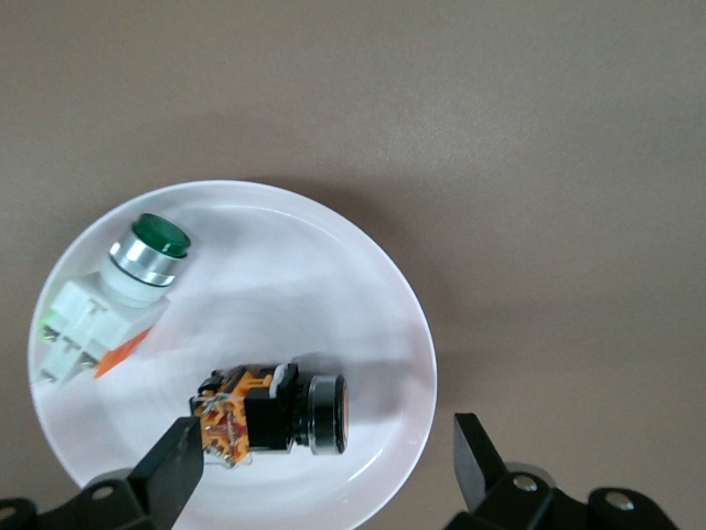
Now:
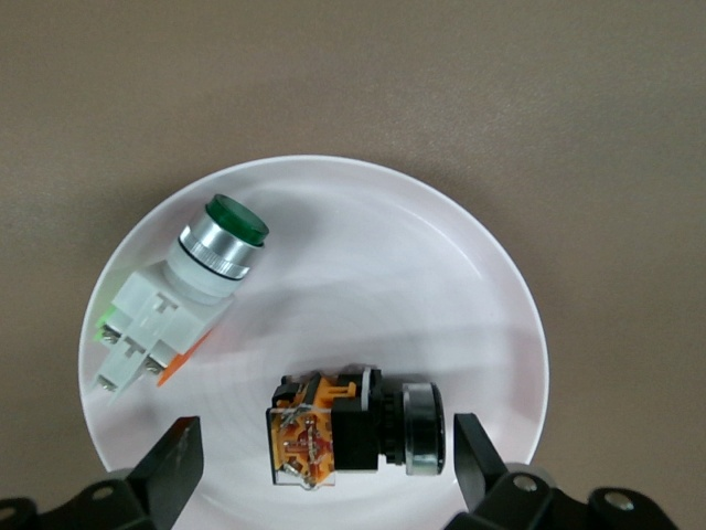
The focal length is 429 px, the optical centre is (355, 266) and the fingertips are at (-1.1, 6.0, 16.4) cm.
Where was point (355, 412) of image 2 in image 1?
[264, 399]
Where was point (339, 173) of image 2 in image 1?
[253, 195]
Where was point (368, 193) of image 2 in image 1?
[282, 212]
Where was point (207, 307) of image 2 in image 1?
[136, 310]
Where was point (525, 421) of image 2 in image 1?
[421, 408]
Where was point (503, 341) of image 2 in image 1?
[404, 338]
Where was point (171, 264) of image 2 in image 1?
[103, 274]
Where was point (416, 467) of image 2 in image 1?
[319, 447]
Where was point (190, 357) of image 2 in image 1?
[130, 353]
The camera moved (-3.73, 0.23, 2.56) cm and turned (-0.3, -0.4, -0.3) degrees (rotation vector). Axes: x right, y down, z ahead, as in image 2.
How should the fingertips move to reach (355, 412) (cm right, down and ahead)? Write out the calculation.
Same point in image 1: (264, 399)
Lens distortion: small
With the camera's turn undone = (264, 399) rotated by (0.3, 0.4, 0.3) degrees = (267, 396)
Disparity in x = 267 − 355 = -88 px
Pixels from centre = 267 − 355 = -88 px
Depth = (focal length × move right − pixels from centre × move ahead) ÷ disparity = (429 × (-3.73) − (-88) × 2.56) ÷ (-88) = (-1600.17 − (-225.28)) ÷ (-88) = -1374.89 ÷ (-88) = 15.6 cm
Right of the camera = (x − centre x) × depth ÷ focal length = (355 − 355) × 15.6 ÷ 429 = 0.0 cm
Down from the camera = (y − centre y) × depth ÷ focal length = (412 − 266) × 15.6 ÷ 429 = 5.3 cm
Offset = (right, down, depth) − fingertips = (0.0, 5.3, 15.6) − (-1.1, 6.0, 16.4) = (1.1, -0.7, -0.8) cm
Is that point where the fingertips would close? yes
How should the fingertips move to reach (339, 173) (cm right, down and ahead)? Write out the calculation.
Same point in image 1: (253, 195)
Lens distortion: small
With the camera's turn undone = (253, 195) rotated by (0.3, 0.4, 0.3) degrees = (256, 192)
Disparity in x = 256 − 339 = -83 px
Pixels from centre = 256 − 355 = -99 px
Depth = (focal length × move right − pixels from centre × move ahead) ÷ disparity = (429 × (-3.73) − (-99) × 2.56) ÷ (-83) = (-1600.17 − (-253.44)) ÷ (-83) = -1346.73 ÷ (-83) = 16.2 cm
Right of the camera = (x − centre x) × depth ÷ focal length = (339 − 355) × 16.2 ÷ 429 = -0.6 cm
Down from the camera = (y − centre y) × depth ÷ focal length = (173 − 266) × 16.2 ÷ 429 = -3.5 cm
Offset = (right, down, depth) − fingertips = (-0.6, -3.5, 16.2) − (-1.1, 6.0, 16.4) = (0.5, -9.5, -0.2) cm
Is that point where the fingertips would close? no
